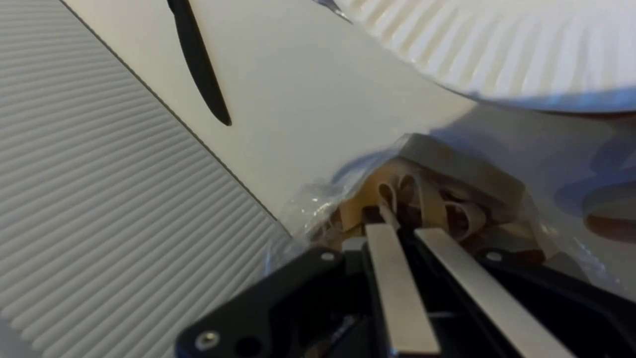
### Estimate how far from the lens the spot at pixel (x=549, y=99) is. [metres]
That's 0.126m.

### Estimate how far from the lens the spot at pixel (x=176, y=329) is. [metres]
That's 0.196m.

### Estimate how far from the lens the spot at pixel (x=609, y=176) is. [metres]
That's 0.150m.

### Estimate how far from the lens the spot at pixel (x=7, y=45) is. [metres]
That's 0.231m.

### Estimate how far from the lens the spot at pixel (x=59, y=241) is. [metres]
That's 0.187m.

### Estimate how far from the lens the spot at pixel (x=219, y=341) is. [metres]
That's 0.080m.

